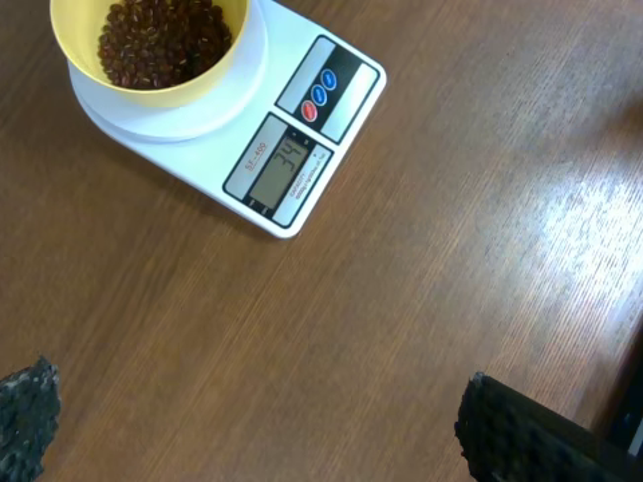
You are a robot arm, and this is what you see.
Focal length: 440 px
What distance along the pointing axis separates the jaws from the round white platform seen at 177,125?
23.2 centimeters

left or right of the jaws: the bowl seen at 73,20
Left

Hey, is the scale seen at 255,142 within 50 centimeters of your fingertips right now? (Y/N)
Y

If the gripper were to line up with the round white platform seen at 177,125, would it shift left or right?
Left

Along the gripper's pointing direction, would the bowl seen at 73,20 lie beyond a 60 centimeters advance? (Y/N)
N

